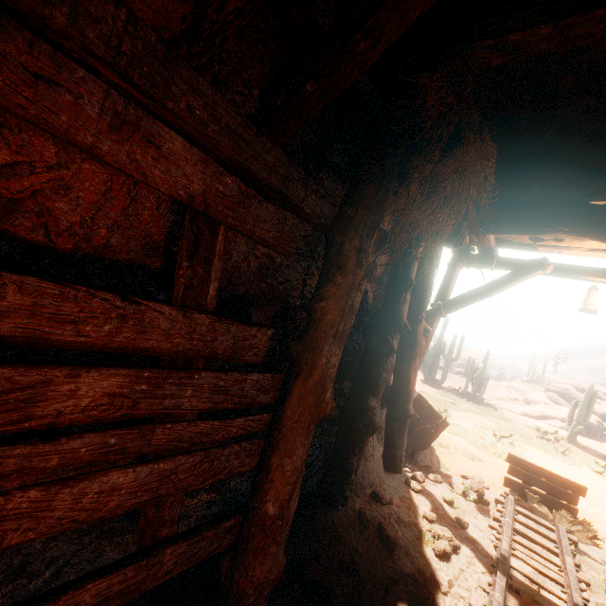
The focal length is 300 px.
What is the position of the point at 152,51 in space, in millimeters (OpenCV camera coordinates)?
(-556, -932, 1123)

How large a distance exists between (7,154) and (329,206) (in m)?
1.63

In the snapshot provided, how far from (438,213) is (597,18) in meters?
1.10

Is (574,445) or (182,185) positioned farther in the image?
(574,445)

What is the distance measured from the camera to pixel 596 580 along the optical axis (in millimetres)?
4203

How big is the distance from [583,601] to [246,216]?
5659 mm

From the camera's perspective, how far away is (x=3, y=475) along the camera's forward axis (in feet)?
3.55

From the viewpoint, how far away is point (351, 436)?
3744 millimetres

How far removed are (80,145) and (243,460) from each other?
193 cm

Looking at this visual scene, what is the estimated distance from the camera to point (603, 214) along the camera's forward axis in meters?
2.95

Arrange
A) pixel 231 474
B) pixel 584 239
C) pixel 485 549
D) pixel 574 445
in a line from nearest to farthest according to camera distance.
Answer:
pixel 231 474, pixel 584 239, pixel 485 549, pixel 574 445

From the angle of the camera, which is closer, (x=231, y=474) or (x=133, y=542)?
(x=231, y=474)

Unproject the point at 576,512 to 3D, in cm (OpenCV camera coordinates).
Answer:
(479, 368, 531)

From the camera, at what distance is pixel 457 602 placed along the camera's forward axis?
3.07 meters

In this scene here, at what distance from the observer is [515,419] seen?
19000 millimetres

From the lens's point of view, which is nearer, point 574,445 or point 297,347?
point 297,347

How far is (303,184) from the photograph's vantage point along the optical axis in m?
1.87

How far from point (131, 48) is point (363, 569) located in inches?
176

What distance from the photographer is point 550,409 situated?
932 inches

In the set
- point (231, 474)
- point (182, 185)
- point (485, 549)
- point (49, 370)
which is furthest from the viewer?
point (485, 549)

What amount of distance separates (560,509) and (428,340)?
146 inches

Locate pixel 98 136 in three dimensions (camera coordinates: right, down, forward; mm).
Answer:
(-715, -580, 1057)

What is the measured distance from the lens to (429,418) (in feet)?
21.0
